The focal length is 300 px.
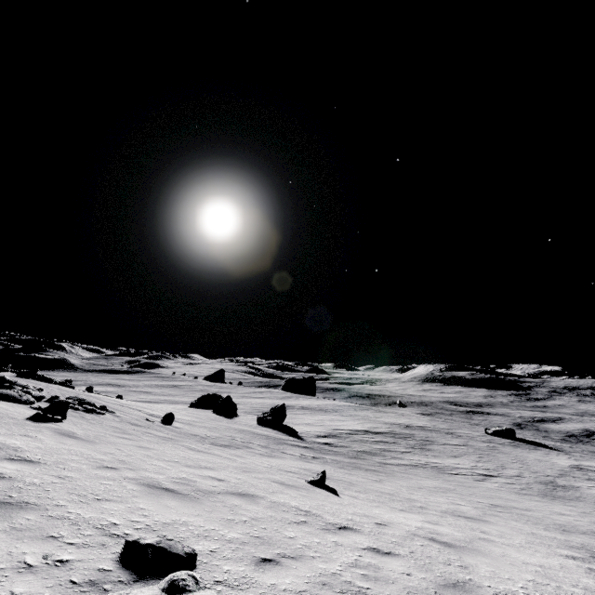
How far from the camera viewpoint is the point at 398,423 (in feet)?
125

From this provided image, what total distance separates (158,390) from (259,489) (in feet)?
255

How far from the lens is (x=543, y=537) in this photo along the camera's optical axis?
8.59m

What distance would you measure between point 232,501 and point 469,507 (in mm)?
9991

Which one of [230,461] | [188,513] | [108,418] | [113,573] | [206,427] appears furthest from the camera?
[206,427]

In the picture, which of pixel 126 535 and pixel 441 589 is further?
pixel 441 589

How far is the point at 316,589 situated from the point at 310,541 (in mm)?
1681

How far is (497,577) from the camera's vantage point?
487 cm

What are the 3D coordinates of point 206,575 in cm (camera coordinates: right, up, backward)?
(-91, -280, -299)

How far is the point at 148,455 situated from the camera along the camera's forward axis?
313 inches

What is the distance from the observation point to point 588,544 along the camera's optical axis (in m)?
8.65

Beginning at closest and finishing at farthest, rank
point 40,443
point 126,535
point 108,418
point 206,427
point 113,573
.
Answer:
point 113,573, point 126,535, point 40,443, point 108,418, point 206,427

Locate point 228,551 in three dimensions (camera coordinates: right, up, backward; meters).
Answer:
(-0.85, -3.13, -3.67)

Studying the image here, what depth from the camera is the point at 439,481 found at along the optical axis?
49.4ft

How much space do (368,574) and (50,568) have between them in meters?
3.65

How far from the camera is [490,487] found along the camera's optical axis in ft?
49.6

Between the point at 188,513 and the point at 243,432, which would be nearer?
the point at 188,513

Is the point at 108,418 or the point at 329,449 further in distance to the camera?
the point at 329,449

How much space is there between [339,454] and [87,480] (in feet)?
54.0

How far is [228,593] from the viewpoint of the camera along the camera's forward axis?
9.06ft

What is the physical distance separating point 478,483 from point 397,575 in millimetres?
15307

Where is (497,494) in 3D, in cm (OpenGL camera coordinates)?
(934, -917, -1387)

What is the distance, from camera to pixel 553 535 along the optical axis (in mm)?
8953
